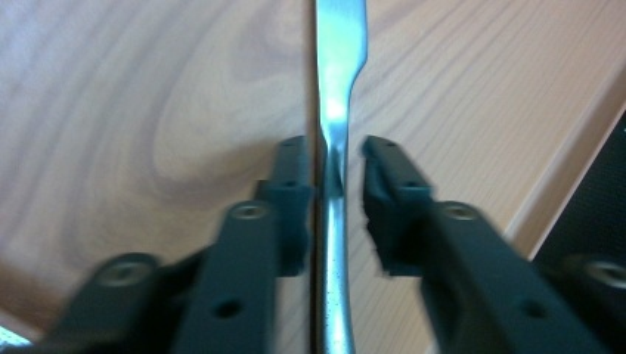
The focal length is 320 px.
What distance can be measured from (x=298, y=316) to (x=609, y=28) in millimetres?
228

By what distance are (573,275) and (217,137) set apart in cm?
9.5

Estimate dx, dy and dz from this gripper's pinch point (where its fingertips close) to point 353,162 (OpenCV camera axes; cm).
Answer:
(0.5, -0.7, 0.3)

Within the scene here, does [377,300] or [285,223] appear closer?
[285,223]

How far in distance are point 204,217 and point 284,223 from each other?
0.038 metres

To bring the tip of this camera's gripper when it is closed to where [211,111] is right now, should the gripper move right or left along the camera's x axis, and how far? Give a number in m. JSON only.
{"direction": "left", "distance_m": 0.042}

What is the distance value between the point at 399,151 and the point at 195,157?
63 millimetres

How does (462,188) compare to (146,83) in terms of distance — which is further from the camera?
(462,188)

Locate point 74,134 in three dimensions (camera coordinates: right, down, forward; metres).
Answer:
(-0.066, -0.012, 0.088)

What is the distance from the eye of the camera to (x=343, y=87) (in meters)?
0.113

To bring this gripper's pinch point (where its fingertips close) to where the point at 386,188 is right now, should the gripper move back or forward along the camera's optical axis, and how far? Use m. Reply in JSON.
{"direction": "back", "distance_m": 0.026}

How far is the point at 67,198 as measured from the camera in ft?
0.289

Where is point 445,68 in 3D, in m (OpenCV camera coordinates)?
(0.057, -0.047, 0.137)

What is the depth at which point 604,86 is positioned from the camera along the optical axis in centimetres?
18.1

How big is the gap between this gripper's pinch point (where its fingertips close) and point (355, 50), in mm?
47

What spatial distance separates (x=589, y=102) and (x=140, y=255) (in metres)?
0.228

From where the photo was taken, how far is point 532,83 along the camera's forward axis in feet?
0.522

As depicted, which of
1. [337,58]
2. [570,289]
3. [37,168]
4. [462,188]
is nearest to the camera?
[570,289]

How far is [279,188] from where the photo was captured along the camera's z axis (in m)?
0.075

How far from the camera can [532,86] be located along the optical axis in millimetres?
159

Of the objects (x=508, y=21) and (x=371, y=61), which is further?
(x=508, y=21)

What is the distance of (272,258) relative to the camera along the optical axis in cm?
5.9

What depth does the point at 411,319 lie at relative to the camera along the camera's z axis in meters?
0.139

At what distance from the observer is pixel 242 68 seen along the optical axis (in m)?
0.104

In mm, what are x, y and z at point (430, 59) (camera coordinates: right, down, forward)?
(49, -49, 134)

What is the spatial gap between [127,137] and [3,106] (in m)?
0.028

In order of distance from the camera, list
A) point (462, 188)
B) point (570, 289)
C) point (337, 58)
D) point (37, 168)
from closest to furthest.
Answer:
1. point (570, 289)
2. point (37, 168)
3. point (337, 58)
4. point (462, 188)
